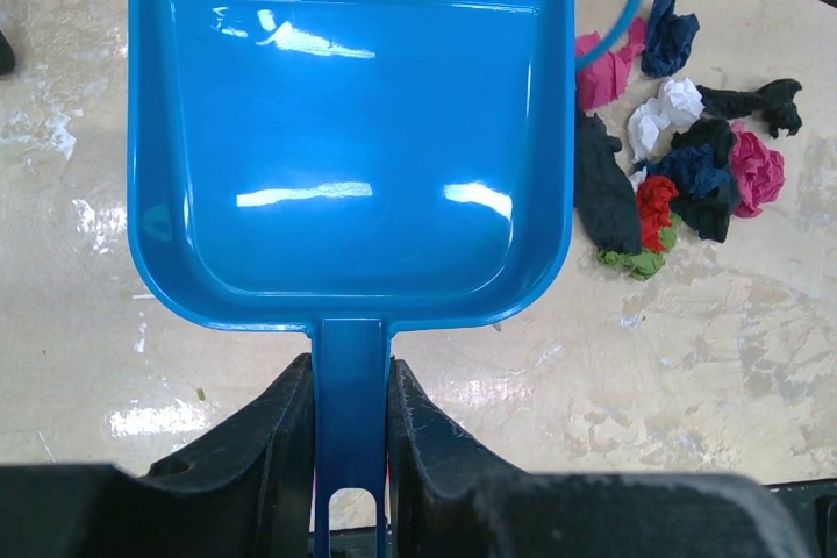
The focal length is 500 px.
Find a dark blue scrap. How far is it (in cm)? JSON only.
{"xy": [671, 31], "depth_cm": 36.0}
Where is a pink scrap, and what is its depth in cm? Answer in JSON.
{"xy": [757, 162], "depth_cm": 36.6}
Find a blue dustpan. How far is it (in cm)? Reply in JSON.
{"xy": [352, 127], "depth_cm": 14.2}
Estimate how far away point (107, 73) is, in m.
0.297
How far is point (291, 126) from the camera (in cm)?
14.1
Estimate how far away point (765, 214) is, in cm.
40.7
